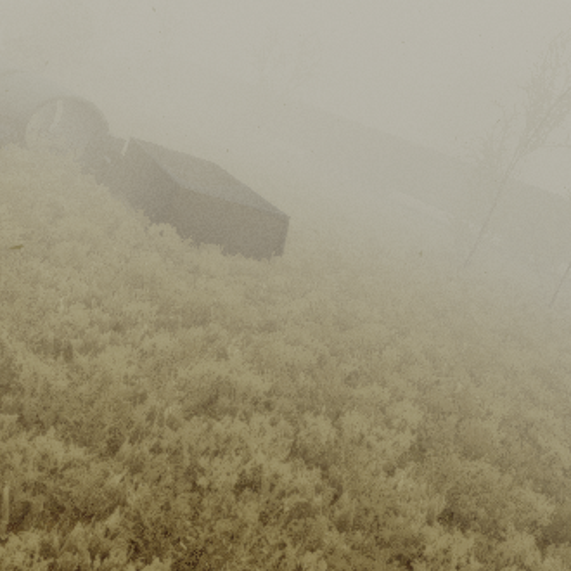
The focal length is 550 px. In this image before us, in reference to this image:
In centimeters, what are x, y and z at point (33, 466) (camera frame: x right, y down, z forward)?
(-201, 143, 517)

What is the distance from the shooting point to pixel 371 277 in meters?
16.0

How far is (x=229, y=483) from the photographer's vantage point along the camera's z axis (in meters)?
5.72

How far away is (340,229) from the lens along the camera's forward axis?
2107 cm

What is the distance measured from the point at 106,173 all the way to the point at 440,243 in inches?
787

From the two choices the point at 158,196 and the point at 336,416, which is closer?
the point at 336,416

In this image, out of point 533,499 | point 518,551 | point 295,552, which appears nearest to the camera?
point 295,552

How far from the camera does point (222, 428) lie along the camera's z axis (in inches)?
243

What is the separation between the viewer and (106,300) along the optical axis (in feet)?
30.0

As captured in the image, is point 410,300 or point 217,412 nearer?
point 217,412

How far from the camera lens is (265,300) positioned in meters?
11.8

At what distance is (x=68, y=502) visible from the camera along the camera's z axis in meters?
5.27

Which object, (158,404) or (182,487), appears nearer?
(182,487)

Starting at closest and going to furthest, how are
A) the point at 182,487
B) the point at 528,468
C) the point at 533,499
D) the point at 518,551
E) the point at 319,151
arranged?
the point at 182,487 < the point at 518,551 < the point at 533,499 < the point at 528,468 < the point at 319,151

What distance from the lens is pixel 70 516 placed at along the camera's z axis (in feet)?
17.2

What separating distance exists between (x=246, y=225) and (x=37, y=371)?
805 centimetres

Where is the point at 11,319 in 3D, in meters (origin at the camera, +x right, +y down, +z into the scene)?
(-3.03, 0.31, 6.89)

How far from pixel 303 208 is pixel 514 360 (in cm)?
1392

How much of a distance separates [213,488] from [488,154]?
2191 cm

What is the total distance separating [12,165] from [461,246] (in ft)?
58.3
